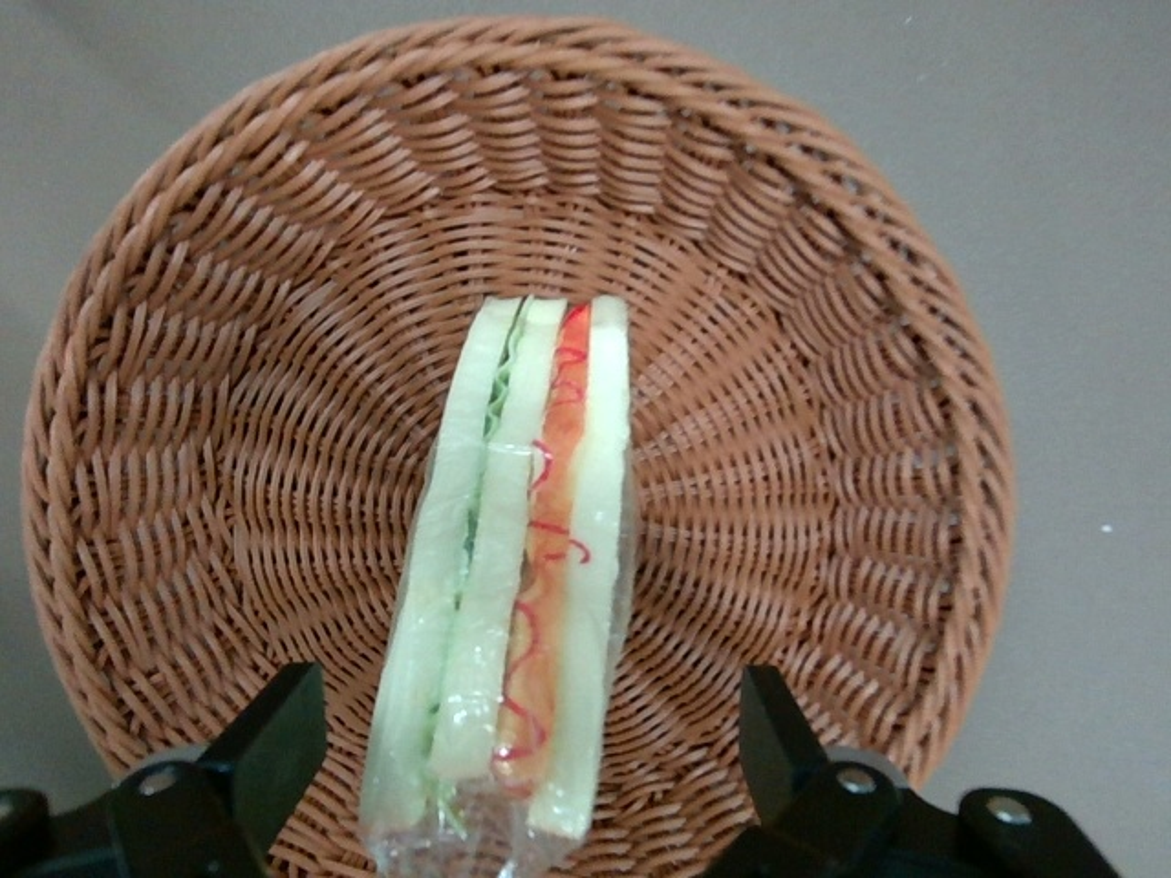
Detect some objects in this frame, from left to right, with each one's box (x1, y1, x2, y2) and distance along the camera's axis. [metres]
- brown wicker basket: [24, 18, 1012, 876], 0.246 m
- wrapped sandwich: [360, 296, 631, 876], 0.144 m

